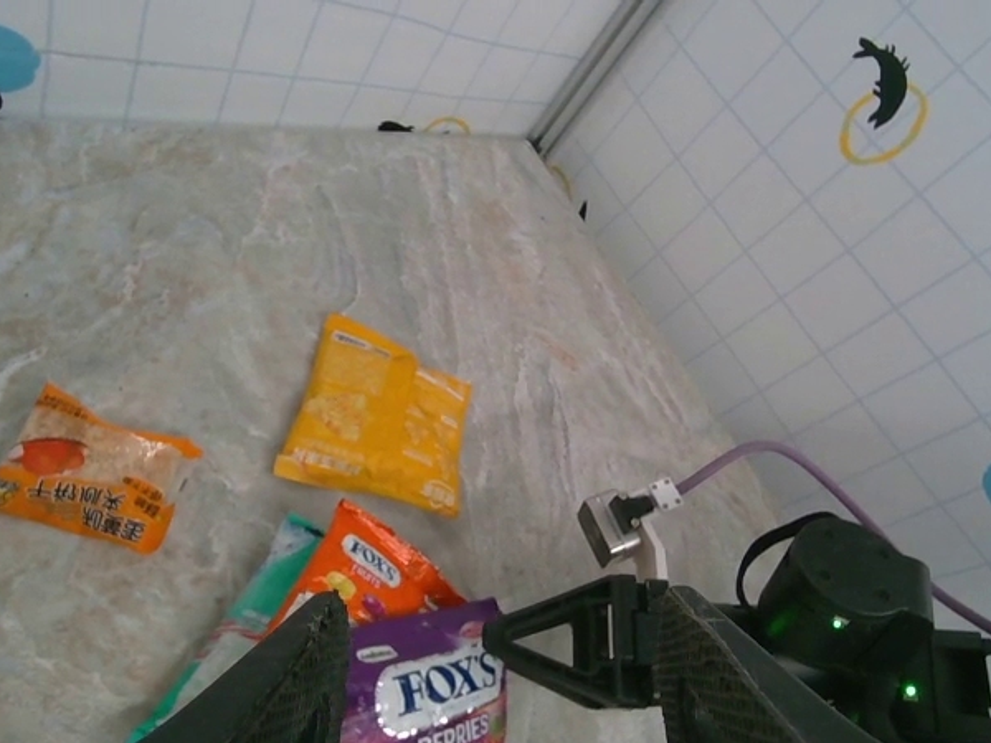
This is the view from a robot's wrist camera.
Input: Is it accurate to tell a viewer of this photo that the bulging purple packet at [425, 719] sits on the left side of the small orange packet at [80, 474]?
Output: no
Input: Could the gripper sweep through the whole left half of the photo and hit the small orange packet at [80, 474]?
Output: yes
